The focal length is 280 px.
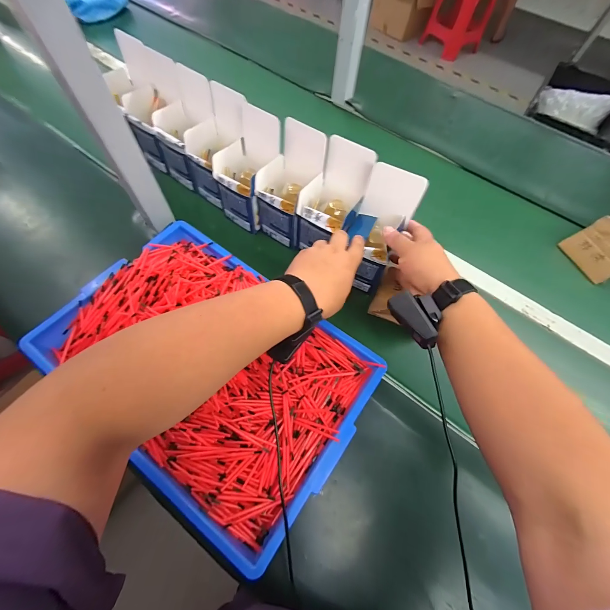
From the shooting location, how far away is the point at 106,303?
1.330 feet

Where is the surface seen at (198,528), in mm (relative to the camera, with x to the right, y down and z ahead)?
(-115, 242, 306)

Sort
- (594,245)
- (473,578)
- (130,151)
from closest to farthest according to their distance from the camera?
1. (473,578)
2. (130,151)
3. (594,245)

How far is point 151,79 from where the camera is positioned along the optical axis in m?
0.550

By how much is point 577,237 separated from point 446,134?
1.315 feet

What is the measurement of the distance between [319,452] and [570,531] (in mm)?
233

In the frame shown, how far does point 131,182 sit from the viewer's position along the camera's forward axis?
428 mm

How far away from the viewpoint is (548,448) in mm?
220

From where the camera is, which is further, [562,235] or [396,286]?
[562,235]

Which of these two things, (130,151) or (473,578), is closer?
(473,578)

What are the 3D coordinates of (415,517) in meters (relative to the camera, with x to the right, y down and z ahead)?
(0.143, 0.276, 0.366)

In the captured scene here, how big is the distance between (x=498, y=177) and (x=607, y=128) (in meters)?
1.868

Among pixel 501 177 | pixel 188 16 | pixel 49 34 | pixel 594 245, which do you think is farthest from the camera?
pixel 188 16

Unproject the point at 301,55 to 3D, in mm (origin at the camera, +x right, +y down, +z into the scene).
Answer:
(-11, -771, 871)

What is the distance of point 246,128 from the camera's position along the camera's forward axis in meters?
0.488

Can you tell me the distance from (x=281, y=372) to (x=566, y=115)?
2.394 metres

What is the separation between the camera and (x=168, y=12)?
96.8 centimetres

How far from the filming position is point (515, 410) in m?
0.245

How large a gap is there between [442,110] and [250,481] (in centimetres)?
96.7

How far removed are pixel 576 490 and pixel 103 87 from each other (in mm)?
596

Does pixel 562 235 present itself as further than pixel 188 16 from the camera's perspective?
No

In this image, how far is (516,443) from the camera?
0.787 feet

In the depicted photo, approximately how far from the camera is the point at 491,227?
26.50 inches
